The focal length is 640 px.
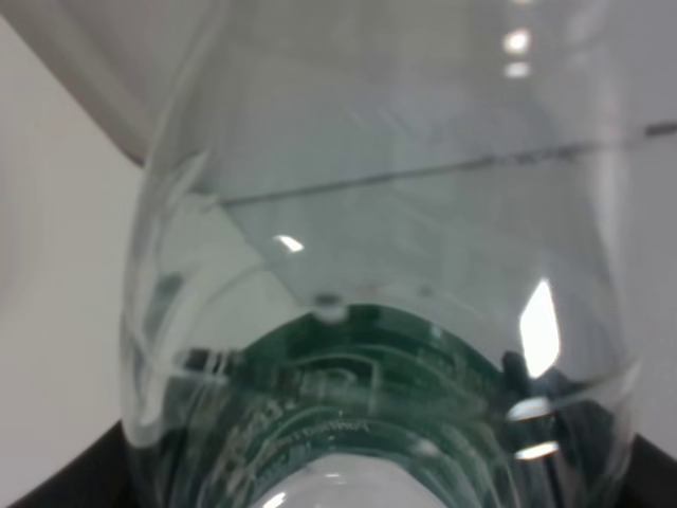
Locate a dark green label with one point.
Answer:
(360, 370)

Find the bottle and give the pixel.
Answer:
(371, 266)

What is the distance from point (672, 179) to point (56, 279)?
0.810ft

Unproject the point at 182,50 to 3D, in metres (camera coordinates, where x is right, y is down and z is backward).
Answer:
(-0.066, -0.089, -0.275)

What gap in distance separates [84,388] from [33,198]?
6.7 cm

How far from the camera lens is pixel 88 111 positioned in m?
0.242

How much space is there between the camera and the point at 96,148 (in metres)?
0.243

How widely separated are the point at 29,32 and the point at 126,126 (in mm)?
48

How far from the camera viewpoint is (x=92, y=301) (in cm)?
23.1

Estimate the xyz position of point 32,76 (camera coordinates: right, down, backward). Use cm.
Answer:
(-10.4, -6.2, -22.1)

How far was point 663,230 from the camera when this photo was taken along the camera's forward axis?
284 millimetres

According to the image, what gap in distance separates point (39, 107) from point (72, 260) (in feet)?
0.177

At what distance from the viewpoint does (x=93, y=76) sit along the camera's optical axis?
24.7 centimetres

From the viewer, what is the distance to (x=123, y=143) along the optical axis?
0.255m

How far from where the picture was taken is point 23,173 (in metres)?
0.214

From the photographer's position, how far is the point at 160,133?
27.1 cm
